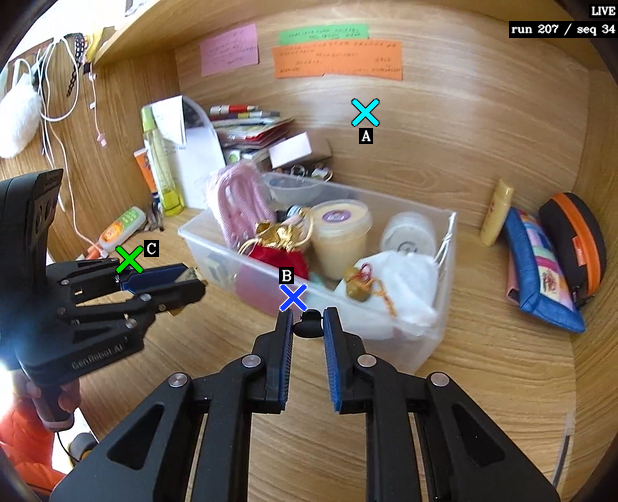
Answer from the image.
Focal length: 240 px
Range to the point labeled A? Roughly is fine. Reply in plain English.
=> Looks like 304 millimeters.
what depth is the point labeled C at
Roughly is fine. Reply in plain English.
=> I'd estimate 314 millimeters.
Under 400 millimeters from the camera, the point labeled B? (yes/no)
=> Yes.
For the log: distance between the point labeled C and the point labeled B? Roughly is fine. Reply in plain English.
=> Just about 310 millimeters.
